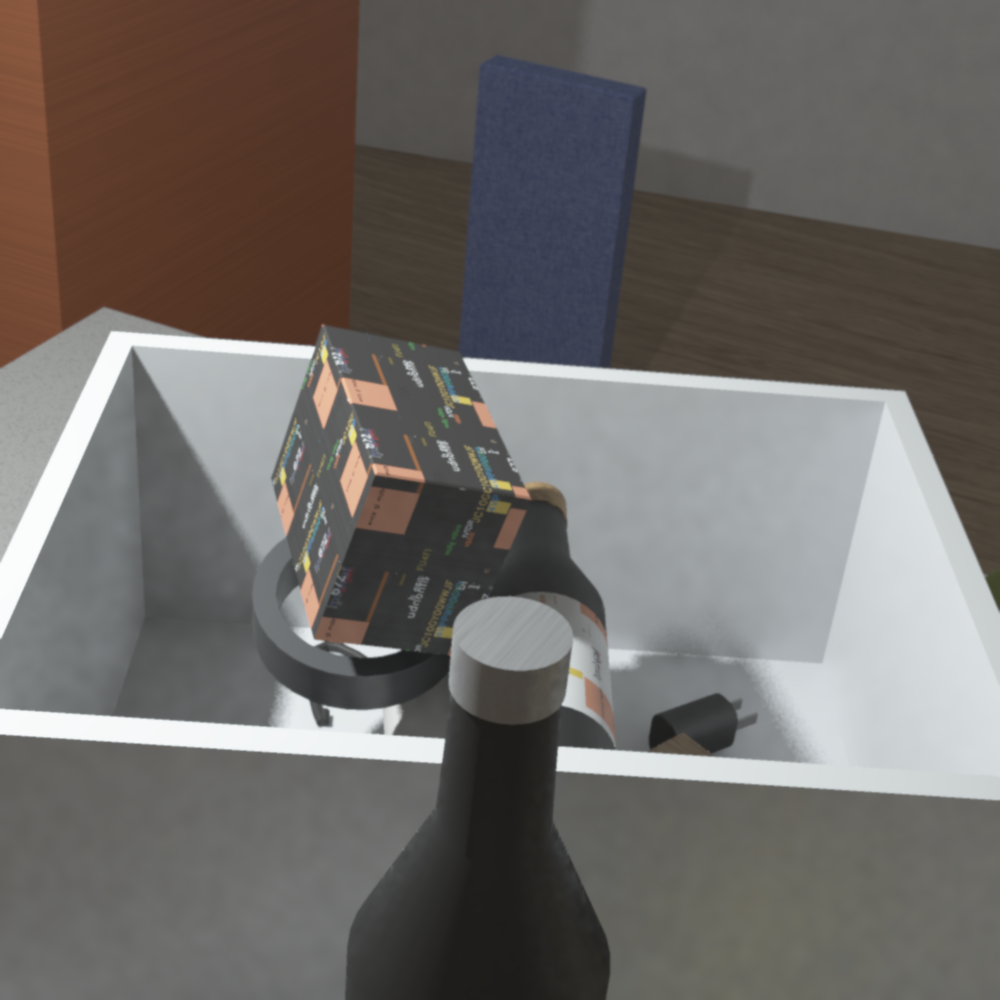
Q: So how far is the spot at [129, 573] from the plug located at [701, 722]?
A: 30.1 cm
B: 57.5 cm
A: A
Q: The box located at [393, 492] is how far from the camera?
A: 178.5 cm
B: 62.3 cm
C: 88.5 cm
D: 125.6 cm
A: B
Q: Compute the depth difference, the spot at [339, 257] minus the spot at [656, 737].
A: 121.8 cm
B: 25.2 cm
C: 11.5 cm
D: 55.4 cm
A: A
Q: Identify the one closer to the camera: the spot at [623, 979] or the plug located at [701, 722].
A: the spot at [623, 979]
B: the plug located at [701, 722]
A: A
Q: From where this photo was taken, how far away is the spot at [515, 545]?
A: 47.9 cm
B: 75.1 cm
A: B
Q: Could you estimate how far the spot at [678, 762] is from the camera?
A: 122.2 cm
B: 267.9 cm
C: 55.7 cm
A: C
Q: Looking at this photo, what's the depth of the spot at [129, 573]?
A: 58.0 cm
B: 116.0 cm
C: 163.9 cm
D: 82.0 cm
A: D
